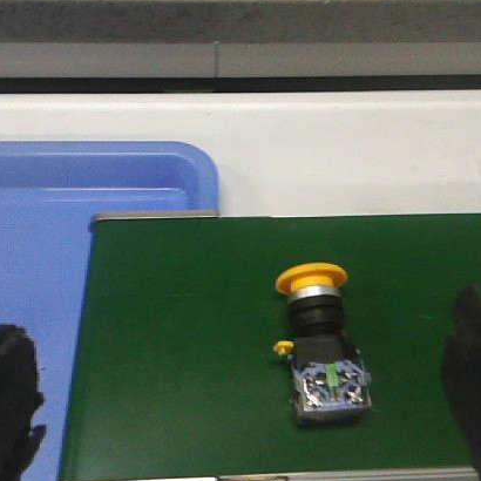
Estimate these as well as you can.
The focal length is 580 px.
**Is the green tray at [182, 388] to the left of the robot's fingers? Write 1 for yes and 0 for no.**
1

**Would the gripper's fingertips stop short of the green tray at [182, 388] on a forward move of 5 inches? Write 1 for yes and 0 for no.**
1

